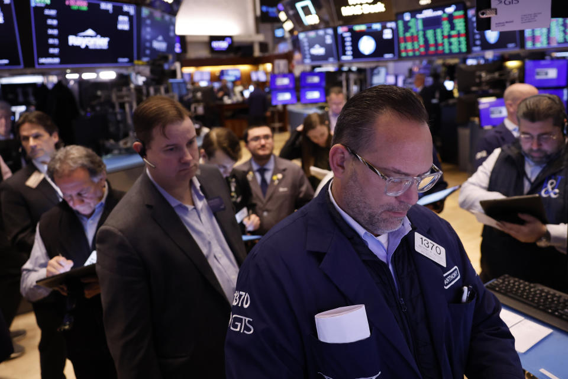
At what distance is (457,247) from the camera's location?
1.40 m

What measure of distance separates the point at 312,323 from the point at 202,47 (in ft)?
60.5

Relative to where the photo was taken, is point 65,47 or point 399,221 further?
point 65,47

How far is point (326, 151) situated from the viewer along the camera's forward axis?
407 centimetres

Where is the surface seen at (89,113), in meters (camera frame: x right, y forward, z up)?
(-2.40, 5.40, 0.93)

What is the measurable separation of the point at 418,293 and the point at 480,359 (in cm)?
30

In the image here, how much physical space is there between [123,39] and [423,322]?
5.23m

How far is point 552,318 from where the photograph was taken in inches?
68.1

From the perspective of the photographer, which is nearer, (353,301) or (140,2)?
(353,301)

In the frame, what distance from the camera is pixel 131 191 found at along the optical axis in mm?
1776

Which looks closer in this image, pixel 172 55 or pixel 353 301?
pixel 353 301

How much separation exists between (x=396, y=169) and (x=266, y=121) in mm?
13505

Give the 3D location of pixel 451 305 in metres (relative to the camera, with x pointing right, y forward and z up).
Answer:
(0.48, 1.26, -0.33)

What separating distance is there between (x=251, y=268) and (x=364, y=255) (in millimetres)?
303

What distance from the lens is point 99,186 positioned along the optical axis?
7.43 feet

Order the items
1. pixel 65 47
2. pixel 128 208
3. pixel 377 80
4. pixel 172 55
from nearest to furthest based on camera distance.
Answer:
pixel 128 208 < pixel 65 47 < pixel 172 55 < pixel 377 80

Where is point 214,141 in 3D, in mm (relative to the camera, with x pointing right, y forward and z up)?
(-508, 3203, 353)

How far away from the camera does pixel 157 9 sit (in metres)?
5.67

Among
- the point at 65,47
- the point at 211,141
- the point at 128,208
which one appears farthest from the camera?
the point at 65,47

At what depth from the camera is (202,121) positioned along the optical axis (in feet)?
28.1

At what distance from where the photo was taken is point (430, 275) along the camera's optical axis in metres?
1.24

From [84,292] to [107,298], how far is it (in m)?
0.45

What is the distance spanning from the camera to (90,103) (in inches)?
211
